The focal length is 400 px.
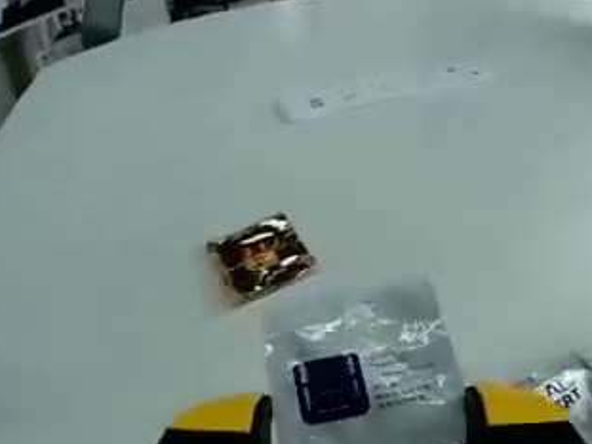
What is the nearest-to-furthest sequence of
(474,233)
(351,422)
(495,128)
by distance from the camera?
(351,422), (474,233), (495,128)

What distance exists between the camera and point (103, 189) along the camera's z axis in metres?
0.37

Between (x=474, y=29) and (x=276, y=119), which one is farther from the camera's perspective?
(x=474, y=29)

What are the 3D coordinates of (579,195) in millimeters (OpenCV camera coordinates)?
(245, -22, 285)

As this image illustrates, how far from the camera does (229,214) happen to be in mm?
318

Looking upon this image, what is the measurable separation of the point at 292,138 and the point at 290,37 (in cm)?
34.3

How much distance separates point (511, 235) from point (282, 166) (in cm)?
20.3

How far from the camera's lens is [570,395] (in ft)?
0.55

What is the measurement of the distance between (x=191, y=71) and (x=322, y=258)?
425 mm

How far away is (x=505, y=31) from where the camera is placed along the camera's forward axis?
630 millimetres

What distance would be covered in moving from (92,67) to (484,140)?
71.5cm

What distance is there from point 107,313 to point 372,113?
323 mm

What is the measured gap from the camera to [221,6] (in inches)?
118.69

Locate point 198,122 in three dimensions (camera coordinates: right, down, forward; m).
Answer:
(-0.113, -0.110, 0.439)

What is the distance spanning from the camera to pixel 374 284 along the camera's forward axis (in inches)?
9.92

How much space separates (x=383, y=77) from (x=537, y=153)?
22.8 cm

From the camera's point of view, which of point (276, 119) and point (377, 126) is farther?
point (276, 119)

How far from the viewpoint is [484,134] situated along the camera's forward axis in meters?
0.37

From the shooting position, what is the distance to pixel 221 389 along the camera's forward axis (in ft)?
0.69

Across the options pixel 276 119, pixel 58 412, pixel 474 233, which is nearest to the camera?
pixel 58 412

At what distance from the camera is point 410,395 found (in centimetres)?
11.1

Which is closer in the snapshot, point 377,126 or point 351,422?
point 351,422

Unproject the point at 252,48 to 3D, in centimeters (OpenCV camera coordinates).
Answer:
(-8.0, -28.3, 61.7)
